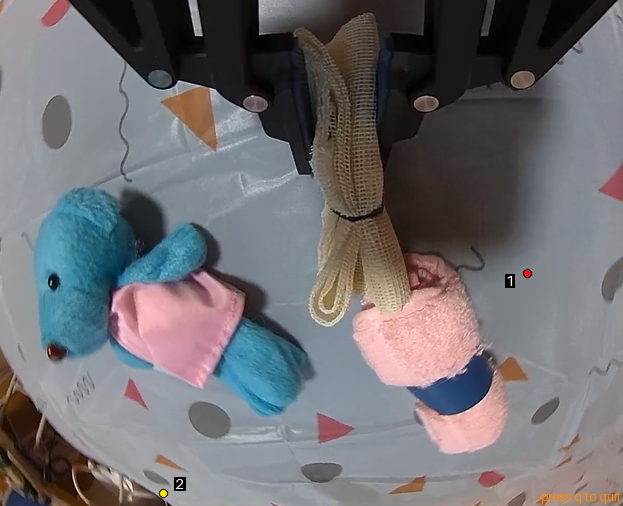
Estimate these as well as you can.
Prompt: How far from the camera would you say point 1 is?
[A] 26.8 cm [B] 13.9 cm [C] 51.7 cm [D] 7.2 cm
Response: [B]

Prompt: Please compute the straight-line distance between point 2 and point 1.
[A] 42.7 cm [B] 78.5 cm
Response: [A]

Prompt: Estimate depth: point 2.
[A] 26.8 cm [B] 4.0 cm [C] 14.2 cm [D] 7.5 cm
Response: [A]

